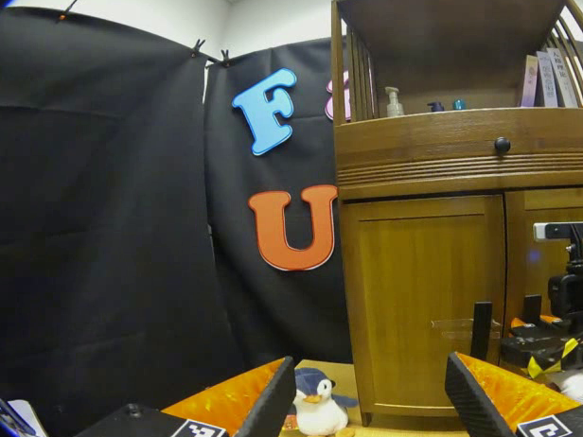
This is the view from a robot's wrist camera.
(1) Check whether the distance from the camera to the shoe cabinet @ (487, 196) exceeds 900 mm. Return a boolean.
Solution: false
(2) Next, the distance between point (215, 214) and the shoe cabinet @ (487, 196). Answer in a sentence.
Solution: The direct distance between point (215, 214) and the shoe cabinet @ (487, 196) works out to 870 mm.
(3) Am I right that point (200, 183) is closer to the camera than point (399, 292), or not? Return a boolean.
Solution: false
